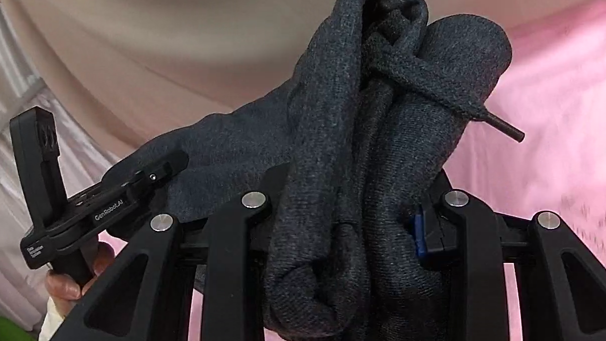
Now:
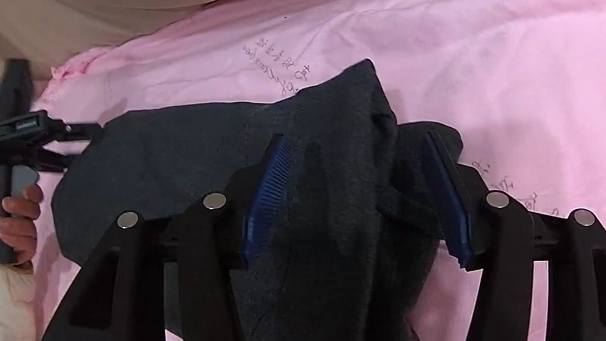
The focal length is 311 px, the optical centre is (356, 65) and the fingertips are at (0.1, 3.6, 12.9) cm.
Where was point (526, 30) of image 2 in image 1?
[594, 95]
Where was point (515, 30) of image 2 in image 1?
[586, 97]
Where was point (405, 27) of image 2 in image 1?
[507, 106]
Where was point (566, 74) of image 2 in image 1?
out of view
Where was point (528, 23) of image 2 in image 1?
[595, 90]
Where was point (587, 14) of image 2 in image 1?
out of view
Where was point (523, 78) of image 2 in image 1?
[594, 132]
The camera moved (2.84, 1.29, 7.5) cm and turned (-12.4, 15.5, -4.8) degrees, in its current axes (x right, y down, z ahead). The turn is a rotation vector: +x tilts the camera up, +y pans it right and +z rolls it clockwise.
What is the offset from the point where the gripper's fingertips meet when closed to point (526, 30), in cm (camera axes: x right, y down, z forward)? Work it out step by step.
In image 1: (594, 95)
Lens distortion: too large to triangulate
Estimated depth: about 18.3 cm
Right of the camera: about 11.3 cm
Down from the camera: about -2.4 cm
From the fingertips = (right, down, depth) - fingertips = (11.3, -2.4, 18.3) - (0.1, 3.6, 12.9) = (11.2, -6.0, 5.4) cm
Between the fingers? no
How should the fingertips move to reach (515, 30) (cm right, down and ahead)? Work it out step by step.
In image 1: (586, 97)
Lens distortion: too large to triangulate
Estimated depth: about 18.6 cm
Right of the camera: about 10.6 cm
Down from the camera: about -2.3 cm
From the fingertips = (right, down, depth) - fingertips = (10.6, -2.3, 18.6) - (0.1, 3.6, 12.9) = (10.5, -5.9, 5.7) cm
Between the fingers? no
